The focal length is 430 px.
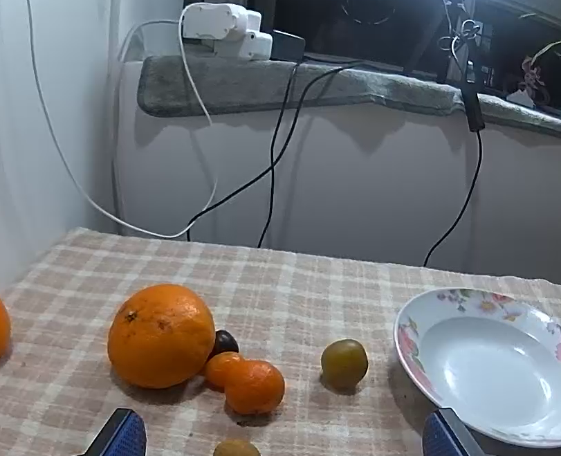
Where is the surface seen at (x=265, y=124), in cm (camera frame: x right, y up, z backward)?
(-2.1, 14.1, -56.5)

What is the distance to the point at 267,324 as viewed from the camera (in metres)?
0.338

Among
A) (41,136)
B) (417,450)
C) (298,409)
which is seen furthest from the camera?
(41,136)

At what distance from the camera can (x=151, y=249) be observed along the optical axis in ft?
1.443

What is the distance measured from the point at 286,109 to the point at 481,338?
374 millimetres

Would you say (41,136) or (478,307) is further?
(41,136)

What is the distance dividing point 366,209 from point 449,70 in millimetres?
244

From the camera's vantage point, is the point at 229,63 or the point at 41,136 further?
the point at 229,63

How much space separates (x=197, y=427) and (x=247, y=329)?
0.109 metres

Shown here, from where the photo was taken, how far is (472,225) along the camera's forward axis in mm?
596

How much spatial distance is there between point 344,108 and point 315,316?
1.017ft

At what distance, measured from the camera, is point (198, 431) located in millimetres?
229

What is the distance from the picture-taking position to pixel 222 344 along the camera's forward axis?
0.958ft

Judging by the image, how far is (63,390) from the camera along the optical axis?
0.244m

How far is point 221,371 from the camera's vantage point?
266 millimetres

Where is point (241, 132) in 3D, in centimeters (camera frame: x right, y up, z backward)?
(-5.3, 13.2, -57.2)

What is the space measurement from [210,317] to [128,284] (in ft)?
0.466

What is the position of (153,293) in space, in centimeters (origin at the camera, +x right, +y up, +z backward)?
(-8.3, -4.1, -26.7)

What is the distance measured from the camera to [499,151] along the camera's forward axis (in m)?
0.547

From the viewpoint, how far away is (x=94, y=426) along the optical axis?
21.9 centimetres

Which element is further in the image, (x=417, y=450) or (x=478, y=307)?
(x=478, y=307)

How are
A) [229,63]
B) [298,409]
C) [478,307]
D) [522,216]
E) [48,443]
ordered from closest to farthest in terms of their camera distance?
[48,443]
[298,409]
[478,307]
[229,63]
[522,216]

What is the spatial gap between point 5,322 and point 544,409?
413mm
